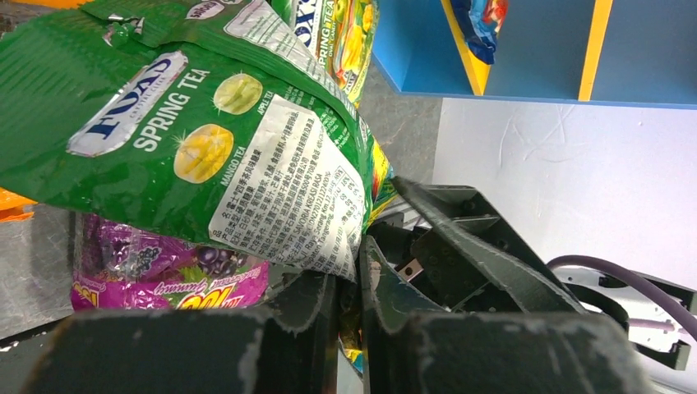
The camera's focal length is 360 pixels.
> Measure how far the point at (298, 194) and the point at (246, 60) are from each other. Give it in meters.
0.045
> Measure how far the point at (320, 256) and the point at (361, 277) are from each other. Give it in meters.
0.013
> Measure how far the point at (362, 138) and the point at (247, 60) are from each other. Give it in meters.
0.047
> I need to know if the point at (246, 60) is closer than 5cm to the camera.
No
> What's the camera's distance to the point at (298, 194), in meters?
0.100
